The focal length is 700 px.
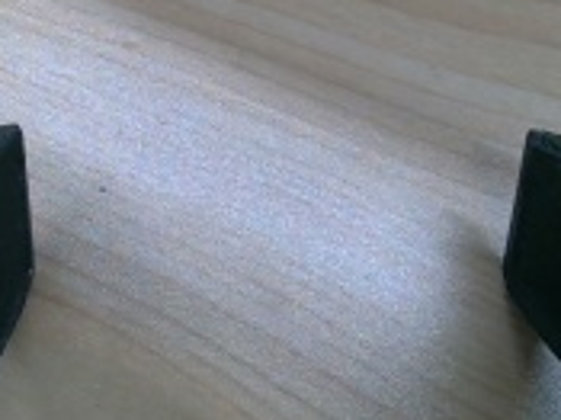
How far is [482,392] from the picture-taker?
0.334ft

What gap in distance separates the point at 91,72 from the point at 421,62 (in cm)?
5.7

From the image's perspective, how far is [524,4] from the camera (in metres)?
0.130

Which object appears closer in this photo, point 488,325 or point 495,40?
point 488,325

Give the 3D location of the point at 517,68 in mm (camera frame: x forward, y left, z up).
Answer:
(124, -41, 25)

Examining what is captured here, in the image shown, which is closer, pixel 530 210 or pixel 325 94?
pixel 530 210

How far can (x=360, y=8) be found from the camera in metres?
0.127

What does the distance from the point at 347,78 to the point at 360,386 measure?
5.1cm

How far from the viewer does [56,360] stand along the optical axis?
97 mm

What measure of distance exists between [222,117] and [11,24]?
0.043 meters

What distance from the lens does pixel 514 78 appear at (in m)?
0.123

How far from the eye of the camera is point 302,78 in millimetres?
120

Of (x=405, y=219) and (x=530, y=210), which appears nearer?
(x=530, y=210)

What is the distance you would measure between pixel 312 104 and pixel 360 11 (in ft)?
0.073

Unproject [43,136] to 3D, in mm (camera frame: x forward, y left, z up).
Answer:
(111, 39, 12)

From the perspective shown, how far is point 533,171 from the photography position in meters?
0.089

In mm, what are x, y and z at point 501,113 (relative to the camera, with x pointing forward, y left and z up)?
(120, -37, 16)

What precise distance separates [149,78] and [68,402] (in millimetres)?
54

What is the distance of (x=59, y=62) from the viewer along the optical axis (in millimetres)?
116

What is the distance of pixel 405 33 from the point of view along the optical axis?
0.411 ft
